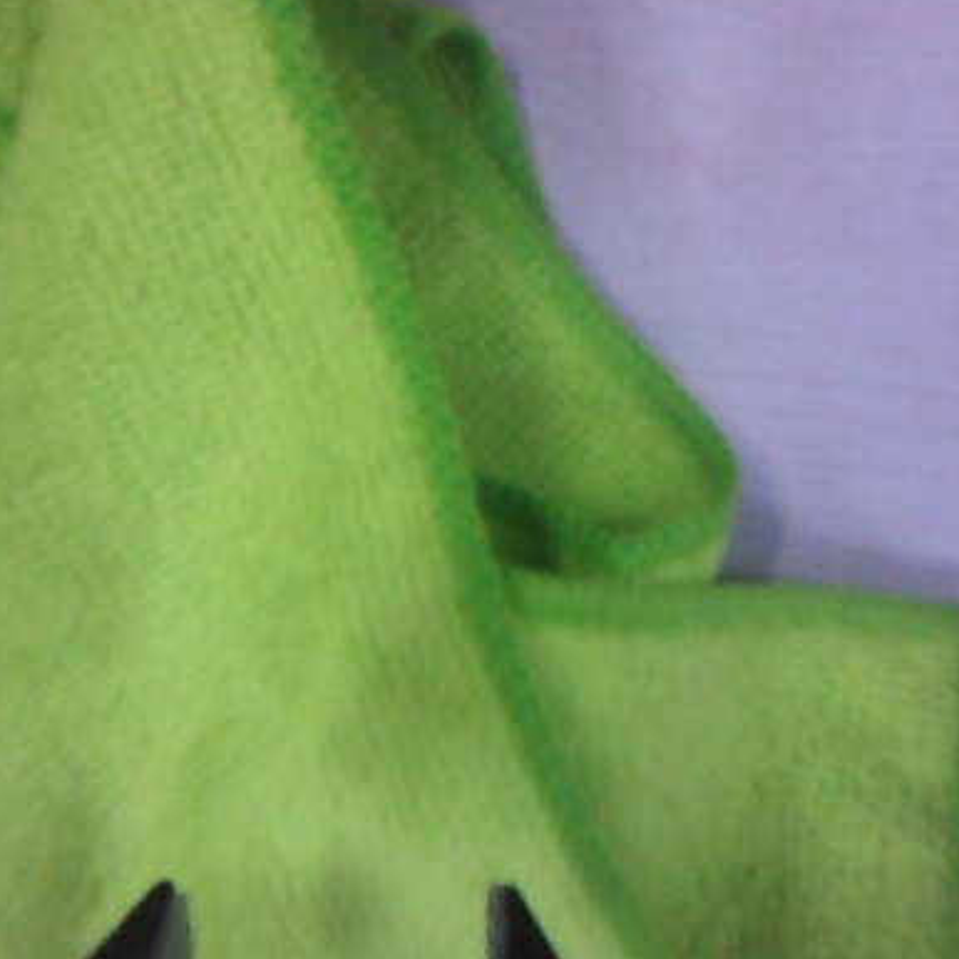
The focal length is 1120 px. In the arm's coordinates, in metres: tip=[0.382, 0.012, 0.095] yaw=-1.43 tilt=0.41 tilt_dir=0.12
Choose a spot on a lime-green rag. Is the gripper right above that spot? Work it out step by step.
Lime-green rag: at (252, 595)
Where the gripper would land: (366, 729)
Offset right in the image ≈ -0.014 m
Offset up in the image ≈ 0.016 m
Image right, in the arm's axes = (cos(yaw), sin(yaw)) = (cos(-1.43), sin(-1.43)) = (0.140, -0.990)
Image up, in the arm's axes = (-sin(yaw), cos(yaw)) = (0.990, 0.140)
Move = offset right × image right + offset up × image up = -0.014 × (0.140, -0.990) + 0.016 × (0.990, 0.140) = (0.014, 0.016) m
Target = tip + move = (0.382, 0.012) + (0.014, 0.016) = (0.396, 0.028) m
Distance to move = √(0.014² + 0.016²) = 0.021 m
Lined up (within 0.02 m)? 0.021 ≥ 0.02, so no
